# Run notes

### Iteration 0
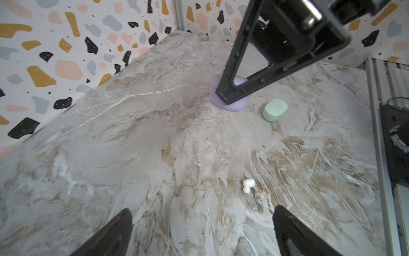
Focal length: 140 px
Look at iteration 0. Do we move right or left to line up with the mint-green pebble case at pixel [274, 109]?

Right.


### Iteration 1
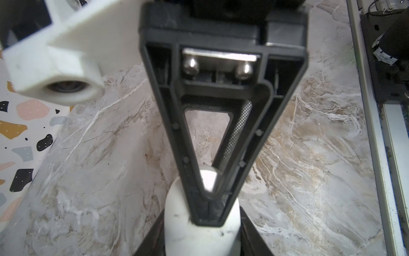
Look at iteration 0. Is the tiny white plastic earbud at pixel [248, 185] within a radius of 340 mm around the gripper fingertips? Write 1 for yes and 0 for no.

1

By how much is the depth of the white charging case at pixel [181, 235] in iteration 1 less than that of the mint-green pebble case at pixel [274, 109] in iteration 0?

261 mm.

